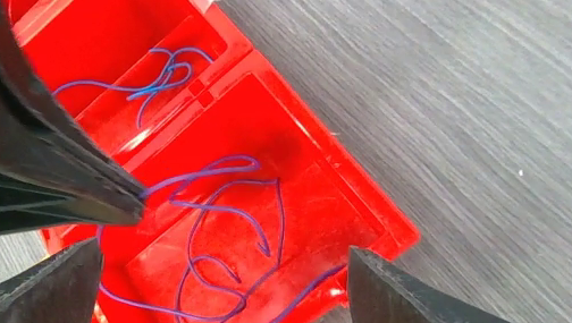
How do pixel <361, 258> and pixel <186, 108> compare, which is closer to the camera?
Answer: pixel <361, 258>
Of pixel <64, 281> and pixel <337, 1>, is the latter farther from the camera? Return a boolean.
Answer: true
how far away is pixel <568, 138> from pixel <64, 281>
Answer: 26.1 cm
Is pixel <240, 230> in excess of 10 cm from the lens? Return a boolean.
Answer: true
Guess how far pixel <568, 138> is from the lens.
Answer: 27.5 cm
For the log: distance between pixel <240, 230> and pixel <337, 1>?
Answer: 16.2 cm
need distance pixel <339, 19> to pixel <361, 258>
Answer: 22.6 cm
